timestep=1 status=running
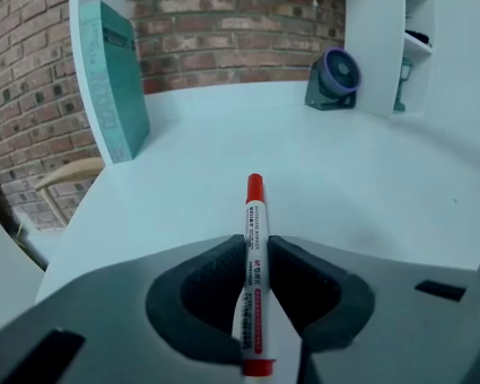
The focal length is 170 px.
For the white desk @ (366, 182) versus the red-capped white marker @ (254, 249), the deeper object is the white desk.
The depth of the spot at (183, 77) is 17.0 inches.
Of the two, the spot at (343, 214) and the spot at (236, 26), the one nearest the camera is the spot at (343, 214).
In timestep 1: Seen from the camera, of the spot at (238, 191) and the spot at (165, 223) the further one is the spot at (238, 191).
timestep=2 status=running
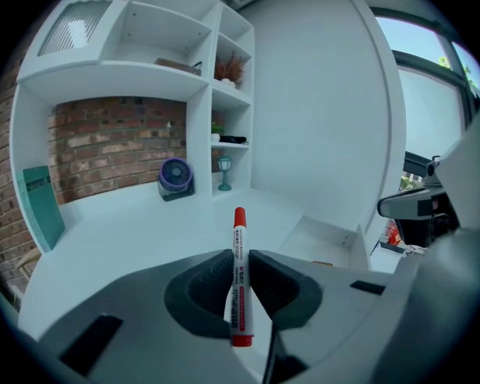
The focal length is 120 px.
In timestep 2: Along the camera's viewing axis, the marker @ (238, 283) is 3.4 inches out.
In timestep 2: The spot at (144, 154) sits 19.9 inches from the camera.
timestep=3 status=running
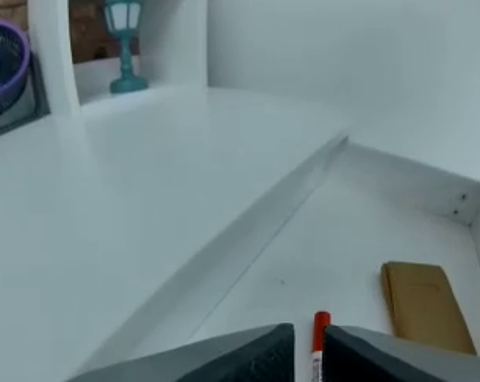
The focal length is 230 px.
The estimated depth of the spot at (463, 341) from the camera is 4.8 inches.
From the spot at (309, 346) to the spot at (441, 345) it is 4.6 inches.
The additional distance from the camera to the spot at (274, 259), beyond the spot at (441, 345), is 5.1 inches.
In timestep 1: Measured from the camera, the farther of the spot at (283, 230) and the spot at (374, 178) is the spot at (374, 178).
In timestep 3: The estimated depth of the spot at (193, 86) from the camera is 20.5 inches.
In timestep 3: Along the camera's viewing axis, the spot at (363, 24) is 16.7 inches out.
